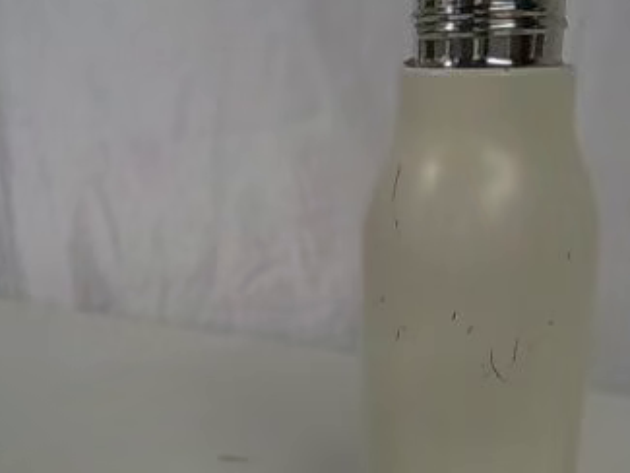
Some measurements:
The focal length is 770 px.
Please tell me the depth of pixel (619, 446) as seen from the camera. (in inches) Just the number.
Answer:
16.2
Please tell me the depth of pixel (427, 156) as seen from the camera. (in inches) Just the number.
Answer:
7.9
Please tell me the depth of pixel (621, 6) as seen from the camera. (in inches) Just the number.
Answer:
18.9
Please tell me the depth of pixel (462, 464) as seen from the camera. (in inches) Just the number.
Answer:
8.0
Please tell me the depth of pixel (282, 173) as seen from the camera. (in inches) Just the number.
Answer:
24.2
Please tell me the depth of pixel (119, 272) as seen from the camera. (in inches) Just the number.
Answer:
28.2
